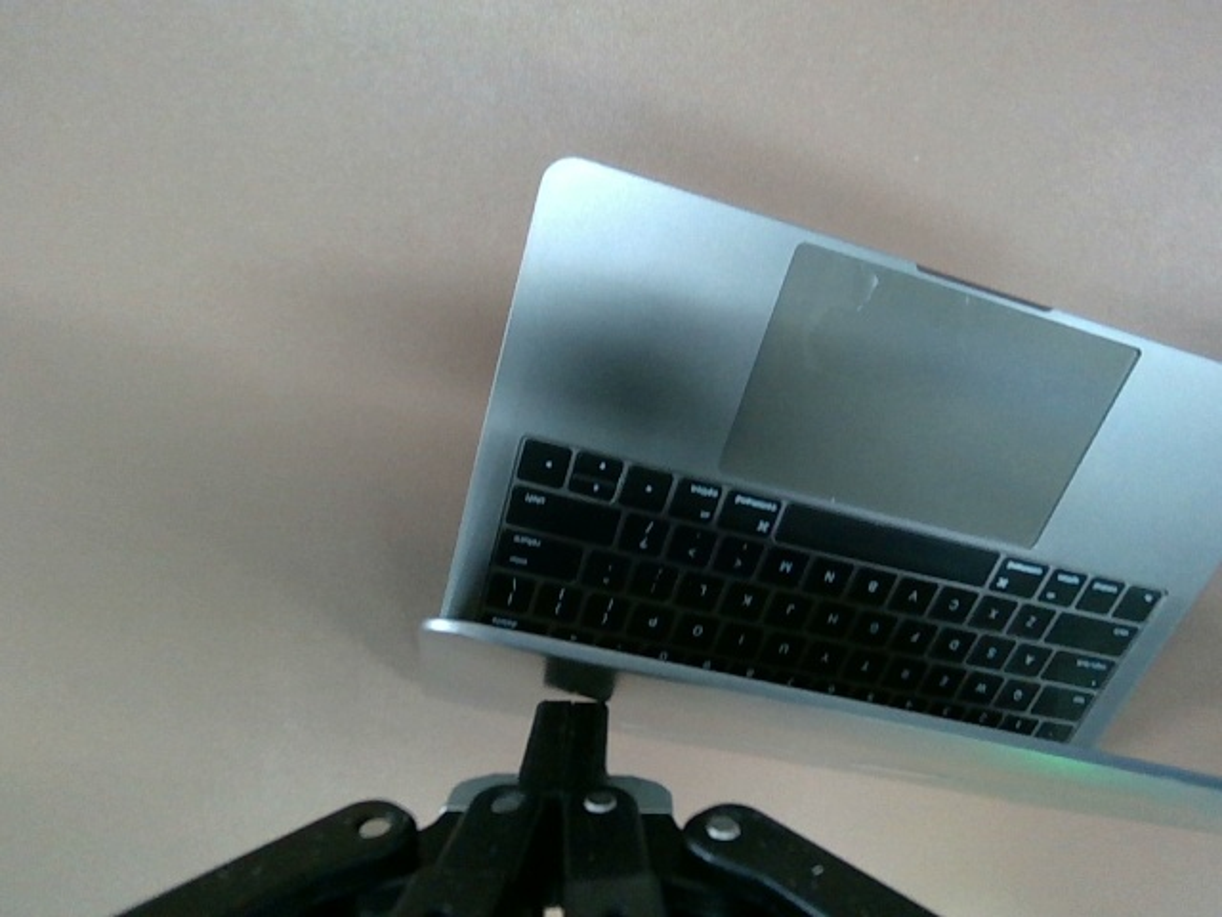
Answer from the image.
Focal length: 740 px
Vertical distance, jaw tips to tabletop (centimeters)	12.3
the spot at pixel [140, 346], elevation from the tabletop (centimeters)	0.0
